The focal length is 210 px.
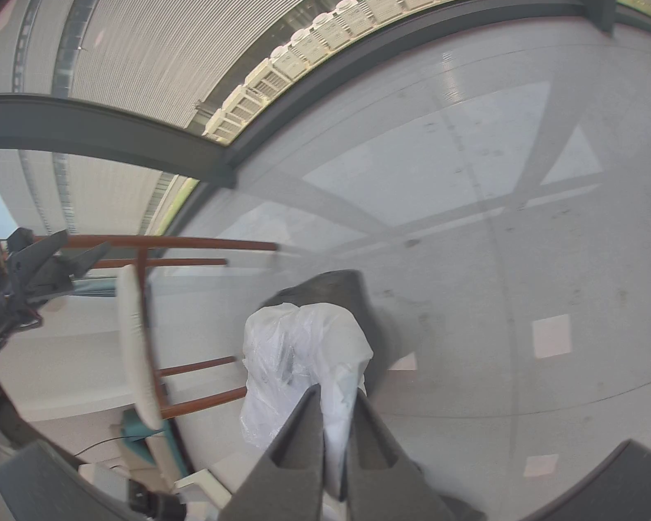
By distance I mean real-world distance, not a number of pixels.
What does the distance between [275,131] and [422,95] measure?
52.8 centimetres

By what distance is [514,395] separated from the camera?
0.899 ft

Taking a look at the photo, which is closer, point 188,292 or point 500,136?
point 500,136

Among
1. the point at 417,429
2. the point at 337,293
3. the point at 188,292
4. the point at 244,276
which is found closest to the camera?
the point at 337,293

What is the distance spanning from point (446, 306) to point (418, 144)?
359 mm

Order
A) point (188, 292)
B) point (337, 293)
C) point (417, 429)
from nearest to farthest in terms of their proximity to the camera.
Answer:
point (337, 293)
point (417, 429)
point (188, 292)

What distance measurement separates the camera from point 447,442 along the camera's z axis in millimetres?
333

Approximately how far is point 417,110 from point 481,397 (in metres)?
0.652

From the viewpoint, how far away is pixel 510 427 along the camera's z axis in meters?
0.262

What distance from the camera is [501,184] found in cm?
32.5

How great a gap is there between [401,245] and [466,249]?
0.137 m

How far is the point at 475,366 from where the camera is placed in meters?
0.333

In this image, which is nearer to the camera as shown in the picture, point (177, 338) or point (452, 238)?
point (452, 238)

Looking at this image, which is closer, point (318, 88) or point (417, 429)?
point (417, 429)

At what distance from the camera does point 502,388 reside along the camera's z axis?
0.957ft

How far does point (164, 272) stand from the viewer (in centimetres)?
161.4

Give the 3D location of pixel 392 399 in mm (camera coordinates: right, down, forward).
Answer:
(155, 326, 426)

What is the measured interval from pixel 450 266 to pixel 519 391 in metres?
0.294

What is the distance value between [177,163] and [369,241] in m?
0.725

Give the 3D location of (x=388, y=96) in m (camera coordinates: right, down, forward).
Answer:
(0.157, -0.432, 0.470)

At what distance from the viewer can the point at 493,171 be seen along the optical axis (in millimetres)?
334

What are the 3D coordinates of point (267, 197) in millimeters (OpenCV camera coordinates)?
(-201, -219, 726)

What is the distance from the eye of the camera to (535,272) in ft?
0.931
